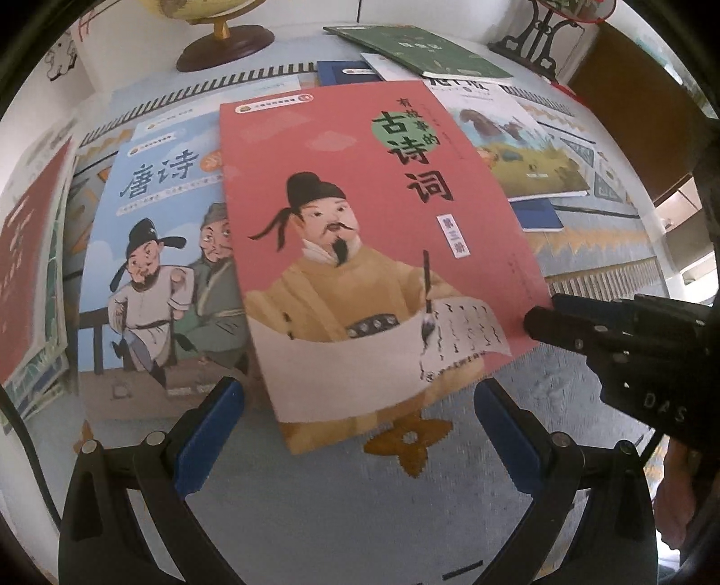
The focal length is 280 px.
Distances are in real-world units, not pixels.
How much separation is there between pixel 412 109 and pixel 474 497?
25.6cm

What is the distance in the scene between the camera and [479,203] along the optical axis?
0.491 ft

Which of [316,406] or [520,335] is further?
[520,335]

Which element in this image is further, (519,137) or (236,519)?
(519,137)

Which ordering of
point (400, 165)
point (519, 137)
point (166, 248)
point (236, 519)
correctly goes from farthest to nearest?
point (519, 137)
point (400, 165)
point (166, 248)
point (236, 519)

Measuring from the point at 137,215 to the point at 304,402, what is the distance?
153 millimetres

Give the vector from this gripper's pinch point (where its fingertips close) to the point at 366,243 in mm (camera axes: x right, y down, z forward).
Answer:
(5, -62, 2)

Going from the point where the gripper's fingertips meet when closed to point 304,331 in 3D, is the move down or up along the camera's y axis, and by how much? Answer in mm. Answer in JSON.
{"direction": "up", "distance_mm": 21}

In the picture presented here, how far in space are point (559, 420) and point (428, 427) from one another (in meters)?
0.094

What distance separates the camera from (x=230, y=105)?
0.152m

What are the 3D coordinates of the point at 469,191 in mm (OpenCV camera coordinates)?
(70, -67, 151)

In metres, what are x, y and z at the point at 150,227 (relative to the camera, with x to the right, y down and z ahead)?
(-0.123, -0.043, 0.127)

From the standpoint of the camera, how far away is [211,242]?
12.9 centimetres

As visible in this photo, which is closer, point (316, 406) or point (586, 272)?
point (316, 406)

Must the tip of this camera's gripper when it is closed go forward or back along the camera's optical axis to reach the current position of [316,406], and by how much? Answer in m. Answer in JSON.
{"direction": "back", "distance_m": 0.023}

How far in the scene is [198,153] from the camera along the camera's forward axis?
147mm

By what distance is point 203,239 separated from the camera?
0.423 feet

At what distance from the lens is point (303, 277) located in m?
0.123

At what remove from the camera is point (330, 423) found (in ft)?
0.347

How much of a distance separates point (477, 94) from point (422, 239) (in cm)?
21.5

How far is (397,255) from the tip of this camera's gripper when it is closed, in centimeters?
6.0

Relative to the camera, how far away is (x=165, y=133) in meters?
0.154

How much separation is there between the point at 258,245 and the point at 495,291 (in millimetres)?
123

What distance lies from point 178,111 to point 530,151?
0.324m

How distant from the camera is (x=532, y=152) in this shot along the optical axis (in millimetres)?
187

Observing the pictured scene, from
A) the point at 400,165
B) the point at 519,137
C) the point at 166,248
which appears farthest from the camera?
the point at 519,137

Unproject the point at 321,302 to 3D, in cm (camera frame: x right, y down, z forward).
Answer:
(-1.5, 0.1, 12.1)
